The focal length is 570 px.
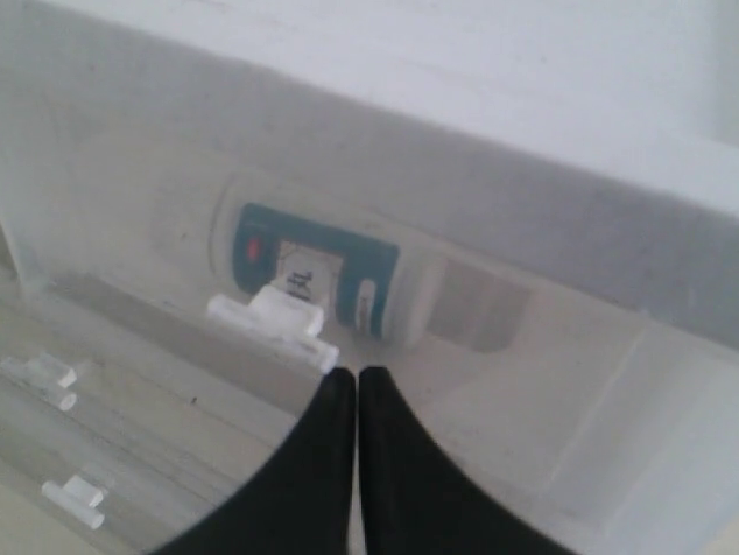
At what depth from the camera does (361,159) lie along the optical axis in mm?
78

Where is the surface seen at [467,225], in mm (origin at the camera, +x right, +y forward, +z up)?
(13, 75, 7)

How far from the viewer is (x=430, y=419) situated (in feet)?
0.42

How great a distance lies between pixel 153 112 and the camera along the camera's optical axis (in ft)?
0.30

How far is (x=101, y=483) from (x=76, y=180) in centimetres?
13.3

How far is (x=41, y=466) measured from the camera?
0.24 m

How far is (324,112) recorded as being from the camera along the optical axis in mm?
78

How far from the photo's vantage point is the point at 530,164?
6.7 centimetres

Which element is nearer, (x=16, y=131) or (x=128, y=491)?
(x=16, y=131)

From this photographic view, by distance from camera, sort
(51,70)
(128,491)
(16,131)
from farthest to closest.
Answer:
(128,491) > (16,131) > (51,70)

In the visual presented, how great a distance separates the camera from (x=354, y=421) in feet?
0.32

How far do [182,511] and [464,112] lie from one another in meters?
0.18

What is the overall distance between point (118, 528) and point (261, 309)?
0.567ft

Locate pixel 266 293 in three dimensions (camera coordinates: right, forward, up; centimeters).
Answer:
(-2.1, 11.7, -0.3)

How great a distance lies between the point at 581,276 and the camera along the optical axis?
0.232ft

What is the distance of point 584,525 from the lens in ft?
0.42

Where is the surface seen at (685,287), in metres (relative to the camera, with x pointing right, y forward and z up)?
(0.036, 0.066, -0.001)

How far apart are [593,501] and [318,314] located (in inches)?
2.72

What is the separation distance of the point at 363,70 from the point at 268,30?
0.02m

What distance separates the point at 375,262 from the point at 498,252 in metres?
0.04

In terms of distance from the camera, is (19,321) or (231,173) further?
(19,321)

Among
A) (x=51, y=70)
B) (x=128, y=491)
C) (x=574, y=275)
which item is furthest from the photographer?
(x=128, y=491)
